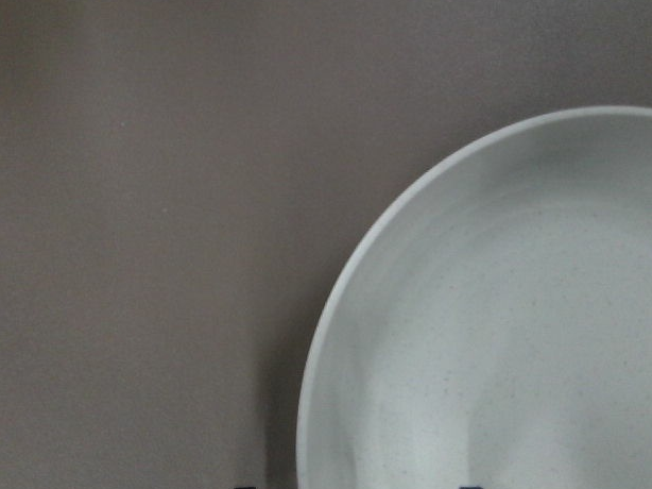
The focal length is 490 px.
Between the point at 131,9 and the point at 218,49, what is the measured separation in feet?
0.107

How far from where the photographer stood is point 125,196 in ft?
0.537

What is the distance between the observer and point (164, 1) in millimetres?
170

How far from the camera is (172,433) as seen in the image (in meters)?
0.160

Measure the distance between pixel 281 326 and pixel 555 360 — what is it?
0.095 meters

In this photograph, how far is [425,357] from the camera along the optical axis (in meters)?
0.166

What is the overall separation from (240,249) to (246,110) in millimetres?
48

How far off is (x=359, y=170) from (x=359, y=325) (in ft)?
0.178

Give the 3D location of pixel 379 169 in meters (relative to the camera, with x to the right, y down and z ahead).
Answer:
(0.019, -0.026, 0.172)

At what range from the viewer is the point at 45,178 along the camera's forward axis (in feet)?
0.531

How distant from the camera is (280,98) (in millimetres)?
171

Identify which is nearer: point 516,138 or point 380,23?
point 516,138

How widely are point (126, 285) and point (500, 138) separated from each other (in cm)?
12.7

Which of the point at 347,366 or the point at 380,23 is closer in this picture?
the point at 347,366

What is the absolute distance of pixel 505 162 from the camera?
0.514ft

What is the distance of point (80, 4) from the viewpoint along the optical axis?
0.167 meters

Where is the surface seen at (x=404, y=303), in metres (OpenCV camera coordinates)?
(0.026, 0.019, 0.163)

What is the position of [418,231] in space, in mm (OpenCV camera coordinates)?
(29, -4, 155)

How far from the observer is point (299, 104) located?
6.74 inches

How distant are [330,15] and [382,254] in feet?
0.294
